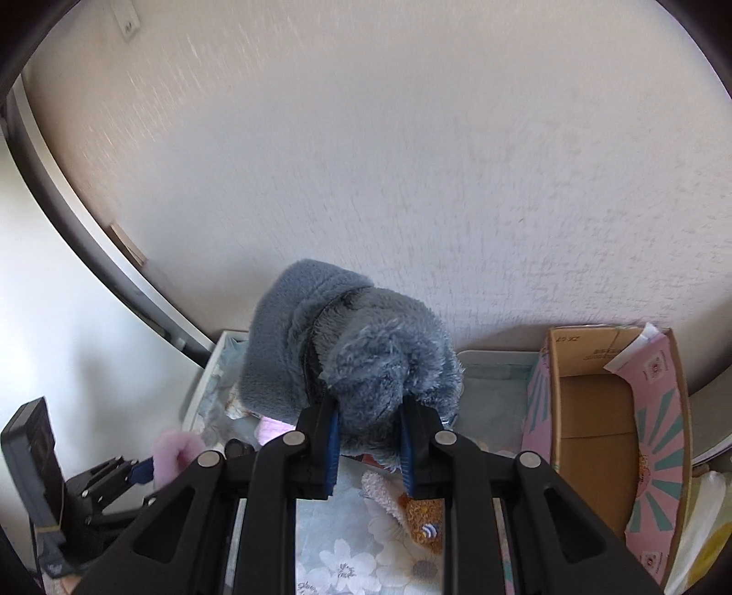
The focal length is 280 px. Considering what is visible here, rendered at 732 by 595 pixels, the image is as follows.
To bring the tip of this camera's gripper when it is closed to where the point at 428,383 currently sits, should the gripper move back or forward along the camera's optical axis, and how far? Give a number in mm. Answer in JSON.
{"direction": "back", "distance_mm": 27}

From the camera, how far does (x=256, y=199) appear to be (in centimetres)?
19.9

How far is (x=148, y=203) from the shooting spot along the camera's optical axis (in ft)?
0.71

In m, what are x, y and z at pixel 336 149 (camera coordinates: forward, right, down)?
(0.157, -0.018, -0.102)

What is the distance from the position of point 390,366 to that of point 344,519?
27.8 cm

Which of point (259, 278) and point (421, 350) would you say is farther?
point (259, 278)

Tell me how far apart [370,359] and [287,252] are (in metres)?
0.18

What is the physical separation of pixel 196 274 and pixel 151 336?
0.536 ft

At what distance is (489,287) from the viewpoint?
0.736 feet

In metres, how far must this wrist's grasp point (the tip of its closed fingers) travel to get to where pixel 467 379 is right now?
0.23

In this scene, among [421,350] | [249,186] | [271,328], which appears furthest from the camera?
[249,186]

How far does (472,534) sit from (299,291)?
11.7cm

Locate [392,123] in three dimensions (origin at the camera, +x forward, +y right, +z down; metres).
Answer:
(0.138, 0.016, -0.109)

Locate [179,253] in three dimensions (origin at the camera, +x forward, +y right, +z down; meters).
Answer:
(0.271, -0.215, -0.066)

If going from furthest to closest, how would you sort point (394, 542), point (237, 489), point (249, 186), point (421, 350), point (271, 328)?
point (394, 542), point (249, 186), point (271, 328), point (421, 350), point (237, 489)

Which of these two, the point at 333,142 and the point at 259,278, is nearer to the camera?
the point at 333,142

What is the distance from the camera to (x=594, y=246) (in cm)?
16.0

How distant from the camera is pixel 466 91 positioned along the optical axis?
0.11 meters

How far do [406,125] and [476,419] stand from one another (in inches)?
11.70

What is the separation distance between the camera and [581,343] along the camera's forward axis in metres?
0.22

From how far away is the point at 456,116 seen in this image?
0.415ft

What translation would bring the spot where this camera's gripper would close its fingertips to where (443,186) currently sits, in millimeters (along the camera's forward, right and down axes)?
(35, 49, -116)

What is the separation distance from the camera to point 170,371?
0.38 meters

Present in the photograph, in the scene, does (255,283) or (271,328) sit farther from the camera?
(255,283)

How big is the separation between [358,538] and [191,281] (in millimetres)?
371

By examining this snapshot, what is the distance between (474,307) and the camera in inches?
9.77

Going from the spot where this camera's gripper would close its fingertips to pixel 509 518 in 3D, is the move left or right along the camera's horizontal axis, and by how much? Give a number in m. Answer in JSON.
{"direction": "right", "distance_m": 0.039}
